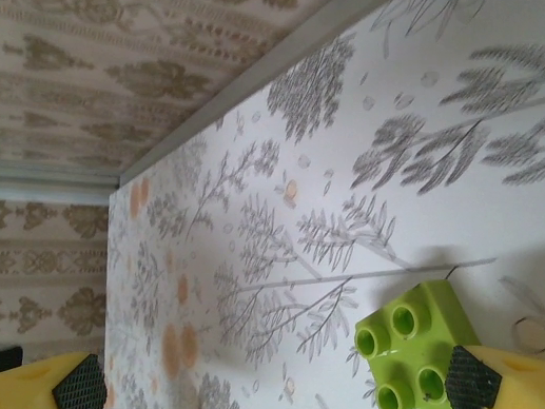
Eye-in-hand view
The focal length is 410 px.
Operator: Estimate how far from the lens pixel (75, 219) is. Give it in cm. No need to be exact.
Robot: I'd say 59 cm.
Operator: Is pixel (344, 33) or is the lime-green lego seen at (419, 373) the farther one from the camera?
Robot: Pixel (344, 33), I'd say.
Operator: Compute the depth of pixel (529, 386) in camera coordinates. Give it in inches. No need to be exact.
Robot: It's roughly 3 in from the lens.
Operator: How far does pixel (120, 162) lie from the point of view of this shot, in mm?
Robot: 529 mm from the camera.
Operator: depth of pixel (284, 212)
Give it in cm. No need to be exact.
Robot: Depth: 18 cm.
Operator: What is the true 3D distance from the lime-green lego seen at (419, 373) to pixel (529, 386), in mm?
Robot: About 36 mm apart.
